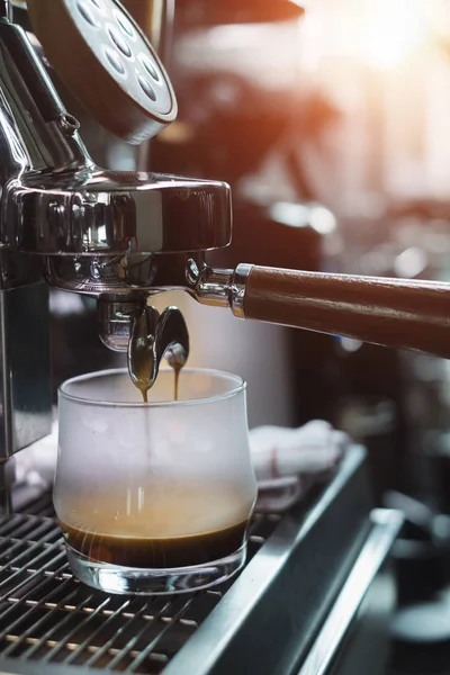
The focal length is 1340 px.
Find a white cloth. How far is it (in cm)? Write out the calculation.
Location: (268, 458)
Opposite edges: (16, 462), (340, 458)
Apparent size = √((340 - 16)² + (462 - 458)²) = 324 px
Real size ≈ 16.2 cm
Distance = focal length × real size / apparent size = 1340 × 16.2 / 324 = 67.0 cm
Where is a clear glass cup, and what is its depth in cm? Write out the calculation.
Location: (153, 480)
Opposite edges: (155, 591), (160, 372)
Apparent size = √((160 - 155)² + (591 - 372)²) = 219 px
Real size ≈ 8.7 cm
Distance = focal length × real size / apparent size = 1340 × 8.7 / 219 = 53.2 cm
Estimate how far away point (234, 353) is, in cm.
82.7
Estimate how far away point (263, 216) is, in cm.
81.7
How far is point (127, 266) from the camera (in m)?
0.509
